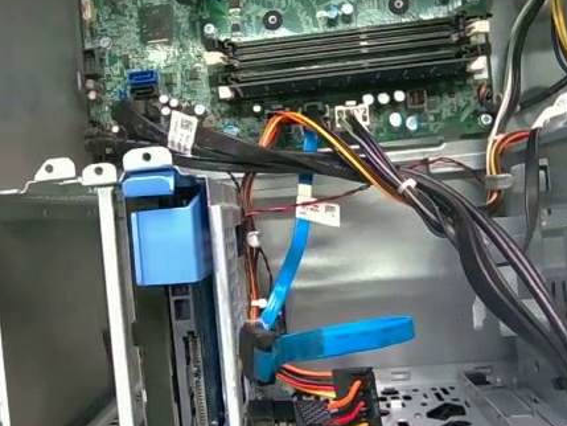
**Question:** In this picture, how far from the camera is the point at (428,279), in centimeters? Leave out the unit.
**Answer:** 33.4

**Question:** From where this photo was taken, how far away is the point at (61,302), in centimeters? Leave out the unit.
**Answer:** 26.8

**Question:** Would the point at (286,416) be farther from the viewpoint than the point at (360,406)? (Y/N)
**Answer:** N

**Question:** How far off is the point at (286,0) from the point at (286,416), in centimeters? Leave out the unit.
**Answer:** 25.4

